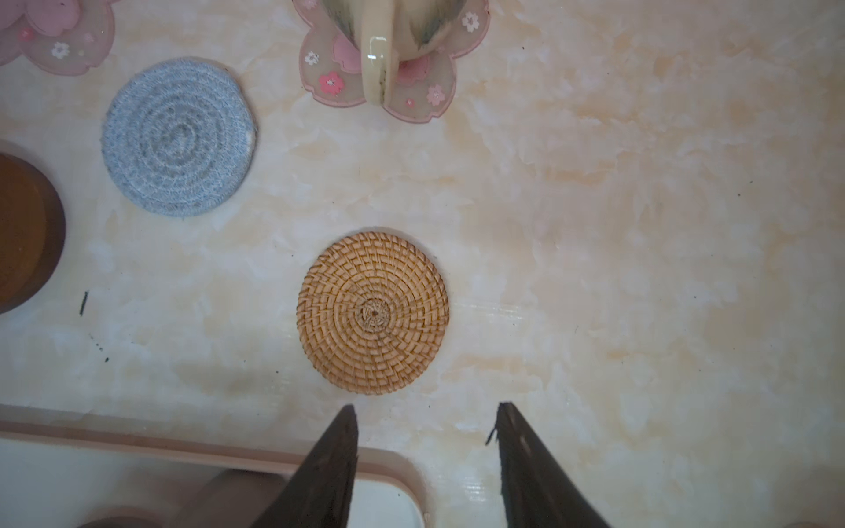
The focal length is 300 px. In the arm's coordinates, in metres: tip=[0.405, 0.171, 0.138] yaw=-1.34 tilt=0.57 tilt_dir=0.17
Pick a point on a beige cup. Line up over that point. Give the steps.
Beige cup: pixel (394, 30)
Going straight down, the gripper lands at: (417, 345)
Offset right in the image ≈ -0.014 m
Offset up in the image ≈ 0.165 m
Image right, in the arm's axes = (cos(yaw), sin(yaw)) = (cos(-1.34), sin(-1.34)) = (0.229, -0.973)
Image up, in the arm's axes = (-sin(yaw), cos(yaw)) = (0.973, 0.229)
Move = offset right × image right + offset up × image up = -0.014 × (0.229, -0.973) + 0.165 × (0.973, 0.229) = (0.157, 0.051) m
Goal = tip + move = (0.405, 0.171) + (0.157, 0.051) = (0.562, 0.222) m
Length of the move = √(0.157² + 0.051²) = 0.165 m
Lined up before moving (within 0.02 m)? 0.165 ≥ 0.02, so no
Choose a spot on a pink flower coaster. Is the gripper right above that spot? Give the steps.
Pink flower coaster: pixel (330, 57)
Going straight down, the gripper lands at: (417, 345)
Offset right in the image ≈ -0.066 m
Offset up in the image ≈ 0.203 m
Image right, in the arm's axes = (cos(yaw), sin(yaw)) = (cos(-1.34), sin(-1.34)) = (0.229, -0.973)
Image up, in the arm's axes = (-sin(yaw), cos(yaw)) = (0.973, 0.229)
Move = offset right × image right + offset up × image up = -0.066 × (0.229, -0.973) + 0.203 × (0.973, 0.229) = (0.182, 0.111) m
Goal = tip + move = (0.405, 0.171) + (0.182, 0.111) = (0.587, 0.282) m
Length of the move = √(0.182² + 0.111²) = 0.213 m
Lined up (within 0.02 m)? 0.213 ≥ 0.02, so no
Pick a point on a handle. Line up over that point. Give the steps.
Handle: pixel (380, 57)
Going straight down, the gripper lands at: (417, 345)
Offset right in the image ≈ -0.020 m
Offset up in the image ≈ 0.151 m
Image right, in the arm's axes = (cos(yaw), sin(yaw)) = (cos(-1.34), sin(-1.34)) = (0.229, -0.973)
Image up, in the arm's axes = (-sin(yaw), cos(yaw)) = (0.973, 0.229)
Move = offset right × image right + offset up × image up = -0.020 × (0.229, -0.973) + 0.151 × (0.973, 0.229) = (0.142, 0.054) m
Goal = tip + move = (0.405, 0.171) + (0.142, 0.054) = (0.547, 0.225) m
Length of the move = √(0.142² + 0.054²) = 0.152 m
Lined up before moving (within 0.02 m)? 0.152 ≥ 0.02, so no
